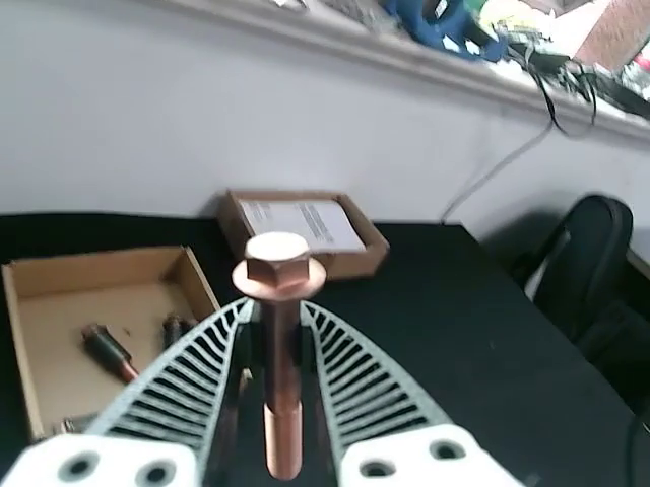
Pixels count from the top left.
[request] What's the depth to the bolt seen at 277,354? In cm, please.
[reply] around 11.8 centimetres
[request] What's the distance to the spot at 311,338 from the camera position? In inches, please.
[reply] around 4.4 inches
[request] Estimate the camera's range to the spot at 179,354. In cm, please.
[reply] around 10.1 centimetres
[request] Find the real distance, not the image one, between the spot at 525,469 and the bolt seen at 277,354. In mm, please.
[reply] around 476 millimetres
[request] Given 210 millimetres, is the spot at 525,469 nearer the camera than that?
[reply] nope
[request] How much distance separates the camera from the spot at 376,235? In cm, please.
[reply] around 60.5 centimetres
